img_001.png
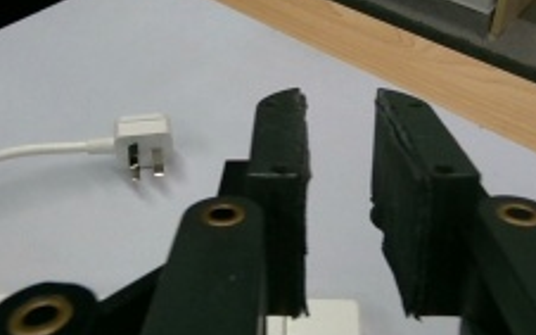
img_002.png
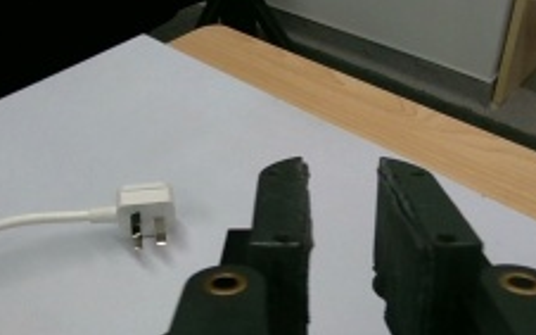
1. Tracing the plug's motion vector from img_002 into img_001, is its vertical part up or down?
up
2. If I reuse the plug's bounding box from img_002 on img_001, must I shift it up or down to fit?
up
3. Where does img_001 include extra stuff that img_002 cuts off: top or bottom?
bottom
